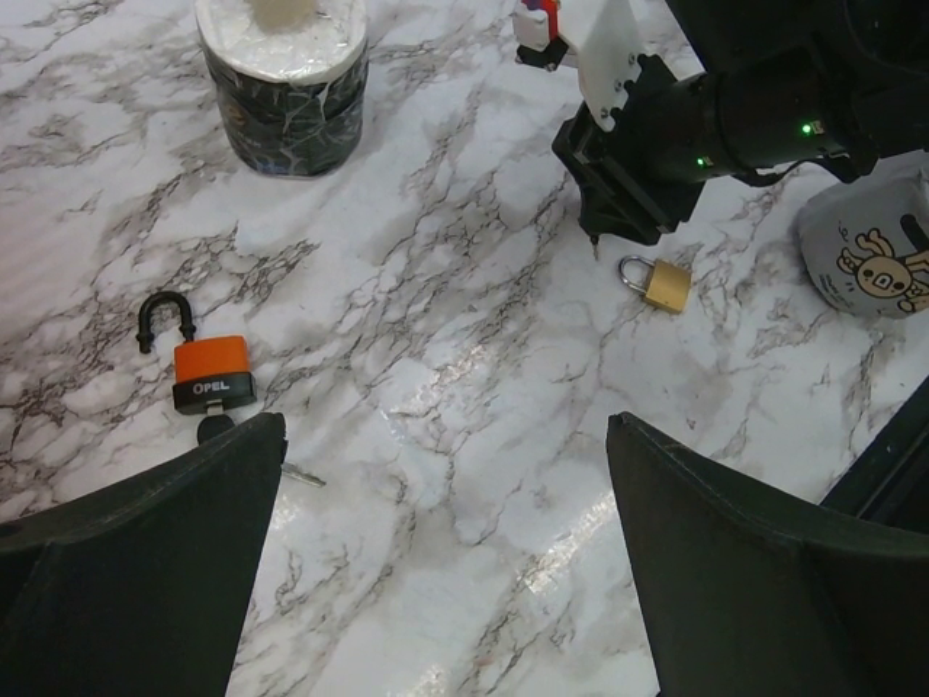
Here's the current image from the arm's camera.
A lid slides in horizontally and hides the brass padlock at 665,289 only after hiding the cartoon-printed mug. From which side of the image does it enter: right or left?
right

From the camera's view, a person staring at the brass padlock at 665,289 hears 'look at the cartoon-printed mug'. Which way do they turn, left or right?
right

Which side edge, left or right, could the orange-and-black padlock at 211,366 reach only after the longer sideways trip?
right

